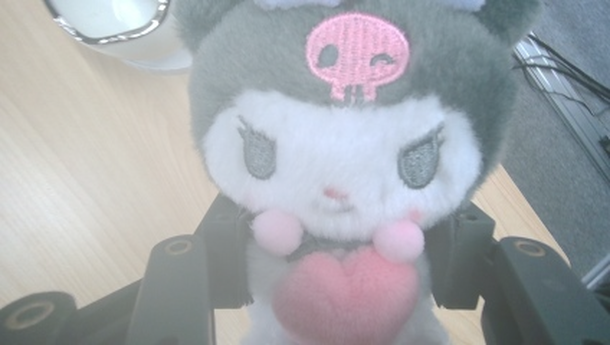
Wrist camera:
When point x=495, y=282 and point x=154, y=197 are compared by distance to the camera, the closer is point x=495, y=282.
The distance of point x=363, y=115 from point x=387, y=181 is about 15 mm.
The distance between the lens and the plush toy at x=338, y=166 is 65 mm.
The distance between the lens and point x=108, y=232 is 308 mm.
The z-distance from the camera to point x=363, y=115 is 63 mm.
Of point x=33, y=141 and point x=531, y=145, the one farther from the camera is point x=531, y=145.
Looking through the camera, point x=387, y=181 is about 67 mm away.
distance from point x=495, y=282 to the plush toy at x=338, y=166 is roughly 44 mm
